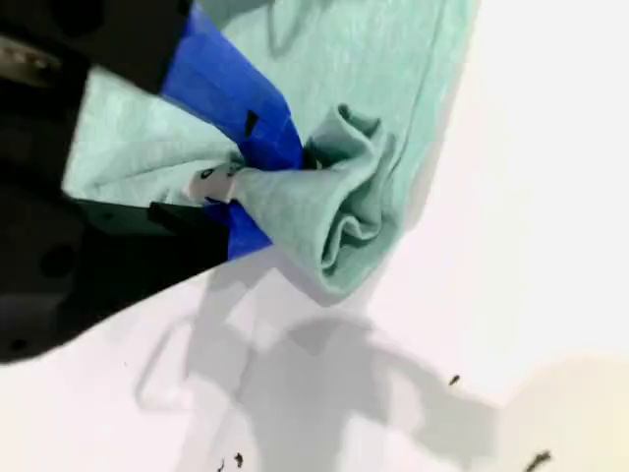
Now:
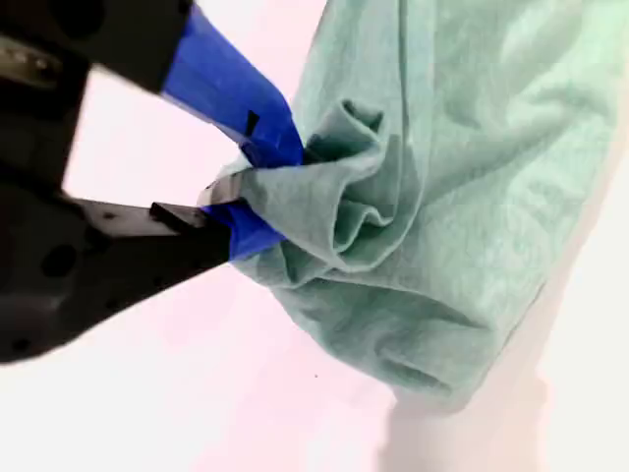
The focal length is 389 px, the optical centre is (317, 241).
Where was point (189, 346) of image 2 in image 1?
out of view
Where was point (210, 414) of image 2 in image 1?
out of view
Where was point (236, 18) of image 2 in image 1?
out of view
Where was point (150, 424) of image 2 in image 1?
out of view
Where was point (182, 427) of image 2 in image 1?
out of view
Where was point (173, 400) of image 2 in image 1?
out of view
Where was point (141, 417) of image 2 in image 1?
out of view
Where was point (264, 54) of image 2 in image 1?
out of view
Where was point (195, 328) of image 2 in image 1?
out of view
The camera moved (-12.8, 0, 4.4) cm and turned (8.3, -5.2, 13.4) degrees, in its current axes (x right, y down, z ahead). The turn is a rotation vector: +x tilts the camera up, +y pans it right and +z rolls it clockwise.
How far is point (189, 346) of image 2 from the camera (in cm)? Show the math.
In image 1: out of view, so can't triangulate
Depth by eye ≈ 23.7 cm
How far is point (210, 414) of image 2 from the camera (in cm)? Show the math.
In image 1: out of view, so can't triangulate
Depth by eye ≈ 21.2 cm
